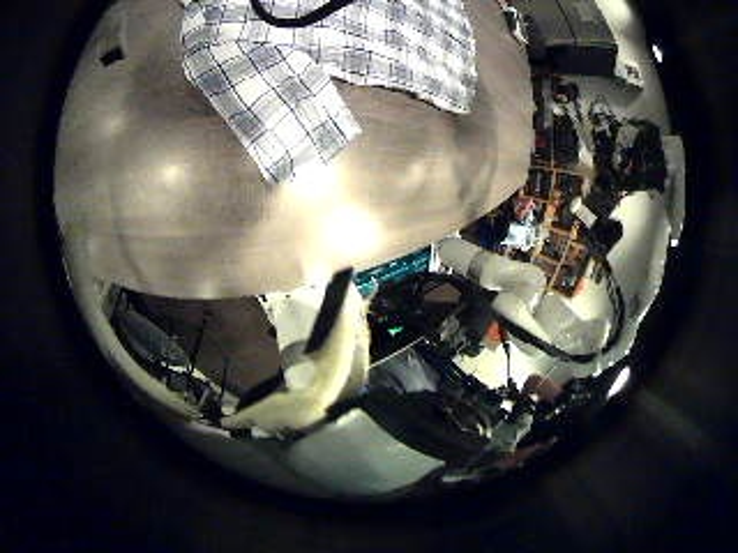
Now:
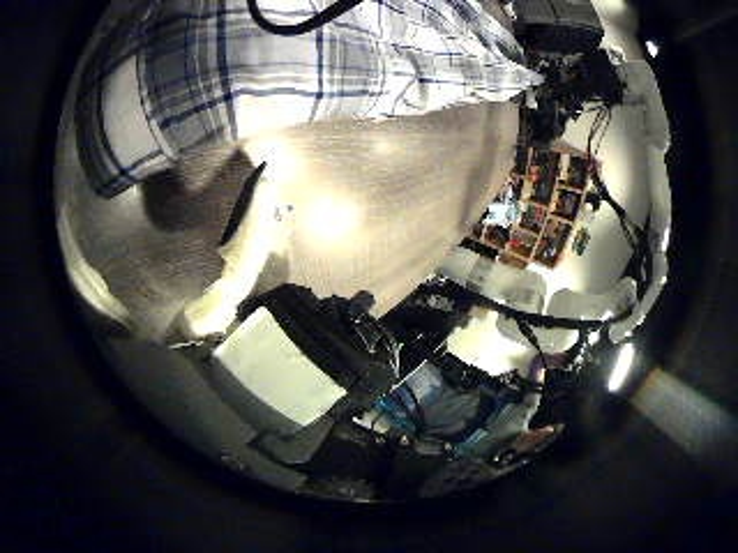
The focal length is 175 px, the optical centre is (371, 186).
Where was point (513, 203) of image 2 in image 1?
[533, 227]
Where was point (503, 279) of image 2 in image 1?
[502, 272]
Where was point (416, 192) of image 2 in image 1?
[413, 161]
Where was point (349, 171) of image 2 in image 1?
[371, 135]
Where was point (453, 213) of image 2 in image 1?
[448, 193]
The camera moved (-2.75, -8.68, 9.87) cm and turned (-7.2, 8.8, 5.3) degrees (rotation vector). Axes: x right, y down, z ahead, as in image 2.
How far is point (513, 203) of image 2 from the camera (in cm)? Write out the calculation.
Same point in image 1: (533, 227)
Lens distortion: too large to triangulate
Depth by eye ≈ 134.2 cm
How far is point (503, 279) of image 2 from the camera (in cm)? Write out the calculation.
Same point in image 1: (502, 272)
Lens distortion: too large to triangulate
Depth by eye ≈ 30.8 cm
